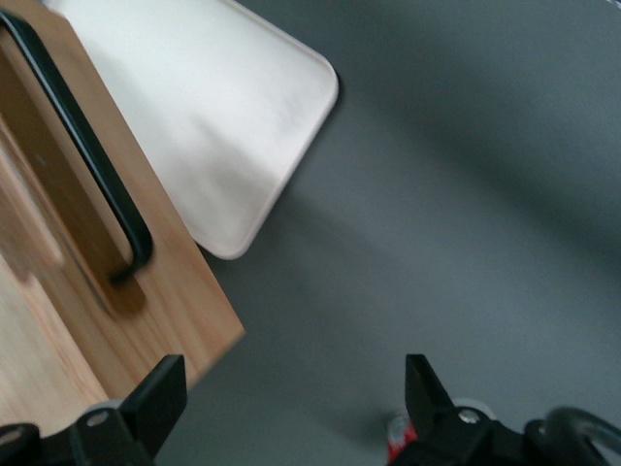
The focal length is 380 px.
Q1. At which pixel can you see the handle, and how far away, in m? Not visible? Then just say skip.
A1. 82,154, 0.203 metres

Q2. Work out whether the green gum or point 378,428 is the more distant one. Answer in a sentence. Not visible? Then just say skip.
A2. skip

